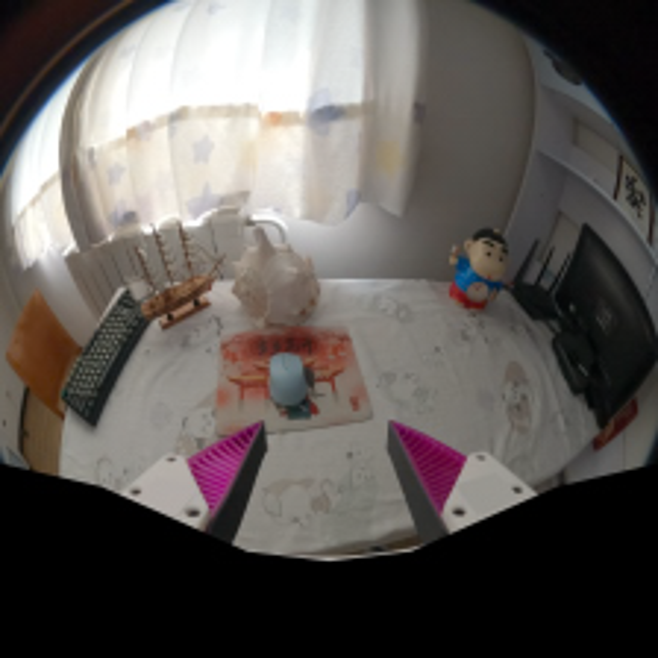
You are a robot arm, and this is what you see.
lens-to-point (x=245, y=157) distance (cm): 57.5
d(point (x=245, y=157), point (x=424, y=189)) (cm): 54.2
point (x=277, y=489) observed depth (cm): 31.9
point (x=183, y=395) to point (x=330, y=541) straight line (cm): 34.5
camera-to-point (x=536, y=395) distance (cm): 44.7
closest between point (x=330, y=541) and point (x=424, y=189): point (x=330, y=541)
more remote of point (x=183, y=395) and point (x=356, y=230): point (x=356, y=230)
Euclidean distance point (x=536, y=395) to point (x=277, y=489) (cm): 59.2
